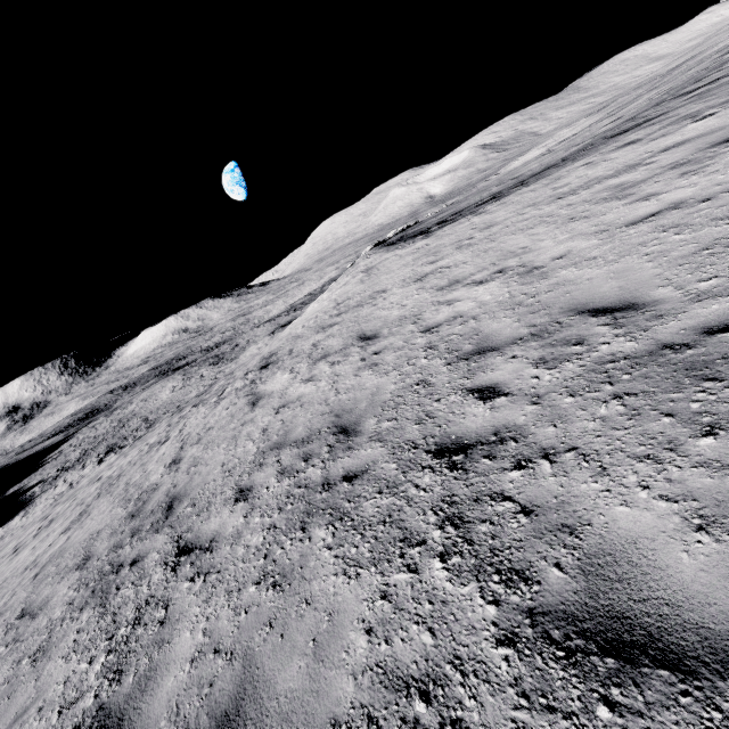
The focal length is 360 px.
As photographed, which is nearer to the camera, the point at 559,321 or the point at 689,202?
the point at 559,321

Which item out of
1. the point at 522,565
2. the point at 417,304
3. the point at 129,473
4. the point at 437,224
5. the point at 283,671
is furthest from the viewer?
the point at 437,224

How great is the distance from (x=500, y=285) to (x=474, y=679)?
6.83 m

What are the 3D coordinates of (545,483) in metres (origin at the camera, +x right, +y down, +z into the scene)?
(1.47, 0.97, 2.98)

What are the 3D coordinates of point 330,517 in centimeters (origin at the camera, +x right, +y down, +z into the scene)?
(-38, 173, 412)

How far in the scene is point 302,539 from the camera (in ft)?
13.3

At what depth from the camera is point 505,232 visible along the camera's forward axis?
10.3 m

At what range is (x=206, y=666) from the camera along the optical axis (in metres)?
3.19

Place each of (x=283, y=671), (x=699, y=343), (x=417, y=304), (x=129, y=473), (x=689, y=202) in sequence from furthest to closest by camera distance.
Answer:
1. (x=129, y=473)
2. (x=417, y=304)
3. (x=689, y=202)
4. (x=699, y=343)
5. (x=283, y=671)

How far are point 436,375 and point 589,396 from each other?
8.13 ft

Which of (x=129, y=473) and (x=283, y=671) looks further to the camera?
(x=129, y=473)

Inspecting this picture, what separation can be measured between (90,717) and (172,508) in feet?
12.8

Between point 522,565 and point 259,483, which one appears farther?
point 259,483

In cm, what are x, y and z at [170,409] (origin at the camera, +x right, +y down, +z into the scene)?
(-2266, 525, 4253)

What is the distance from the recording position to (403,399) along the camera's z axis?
5.75 m

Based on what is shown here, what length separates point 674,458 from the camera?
2531 mm

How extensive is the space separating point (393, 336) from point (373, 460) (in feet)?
14.5

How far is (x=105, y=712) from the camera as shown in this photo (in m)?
3.38

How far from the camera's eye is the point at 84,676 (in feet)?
13.2

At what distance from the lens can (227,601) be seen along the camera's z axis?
12.5 feet

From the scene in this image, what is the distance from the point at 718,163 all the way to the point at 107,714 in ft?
38.0

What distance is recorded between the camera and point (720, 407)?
268 cm

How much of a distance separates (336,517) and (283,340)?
16083 mm
